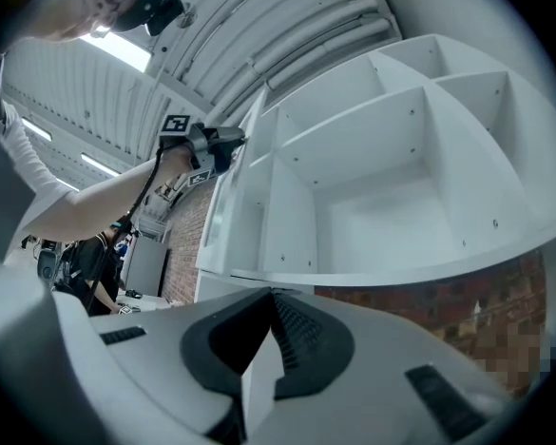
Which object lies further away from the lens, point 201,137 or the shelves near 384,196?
The shelves near 384,196.

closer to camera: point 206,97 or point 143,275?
Point 206,97.

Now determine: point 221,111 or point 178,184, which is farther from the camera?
Point 178,184.

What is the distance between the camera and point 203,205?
Around 1.50 m.

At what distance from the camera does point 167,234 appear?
Around 2.34 m.

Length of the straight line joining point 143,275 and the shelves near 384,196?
Around 2.69 m.

